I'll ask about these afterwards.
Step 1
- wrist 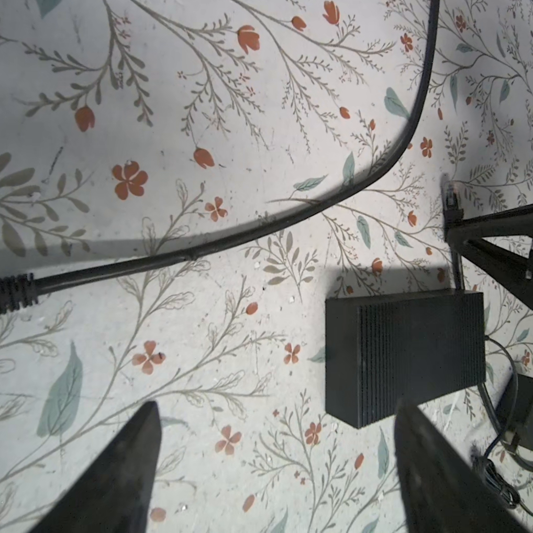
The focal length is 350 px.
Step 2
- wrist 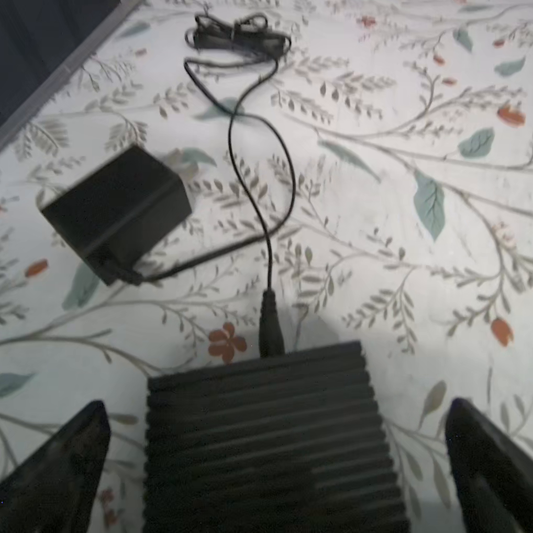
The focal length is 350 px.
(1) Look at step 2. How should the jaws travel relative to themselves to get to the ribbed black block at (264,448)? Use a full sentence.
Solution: For the jaws to reach the ribbed black block at (264,448), they need to travel 0.3cm to the left, 0.7cm down and 0.2cm back.
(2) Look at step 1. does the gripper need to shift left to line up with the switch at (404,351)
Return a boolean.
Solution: False
